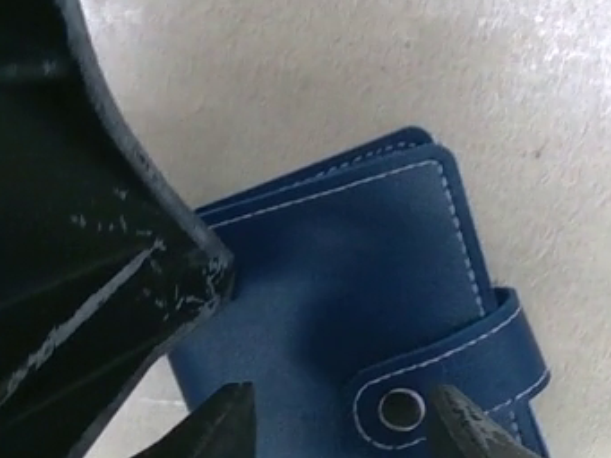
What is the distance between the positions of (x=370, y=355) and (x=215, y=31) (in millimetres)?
80

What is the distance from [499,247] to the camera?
177 mm

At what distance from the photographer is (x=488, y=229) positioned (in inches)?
6.95

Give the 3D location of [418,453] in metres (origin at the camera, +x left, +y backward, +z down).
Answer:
(-0.025, -0.167, 0.049)

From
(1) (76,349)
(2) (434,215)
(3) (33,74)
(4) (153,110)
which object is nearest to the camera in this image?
(3) (33,74)

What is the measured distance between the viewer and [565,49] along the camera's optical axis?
167mm

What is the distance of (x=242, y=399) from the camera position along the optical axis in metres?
0.13

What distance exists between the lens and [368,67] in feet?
0.57

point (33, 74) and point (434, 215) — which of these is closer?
point (33, 74)

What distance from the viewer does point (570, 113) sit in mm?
169

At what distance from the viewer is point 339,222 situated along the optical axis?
6.46 inches

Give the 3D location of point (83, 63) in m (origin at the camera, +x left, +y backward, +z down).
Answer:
(0.026, -0.094, -0.019)

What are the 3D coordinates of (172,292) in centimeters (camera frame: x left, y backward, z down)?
(2.4, -14.6, 1.2)

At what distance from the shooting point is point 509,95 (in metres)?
0.17

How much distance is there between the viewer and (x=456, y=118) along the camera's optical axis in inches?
6.82

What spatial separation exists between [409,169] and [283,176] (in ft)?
0.11

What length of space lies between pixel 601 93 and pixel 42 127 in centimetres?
11.8

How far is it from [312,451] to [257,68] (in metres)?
0.09

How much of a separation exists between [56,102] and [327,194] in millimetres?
71

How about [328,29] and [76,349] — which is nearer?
[76,349]

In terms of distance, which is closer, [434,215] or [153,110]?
[434,215]

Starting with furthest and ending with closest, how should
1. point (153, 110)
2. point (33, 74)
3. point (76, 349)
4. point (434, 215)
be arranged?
point (153, 110)
point (434, 215)
point (76, 349)
point (33, 74)
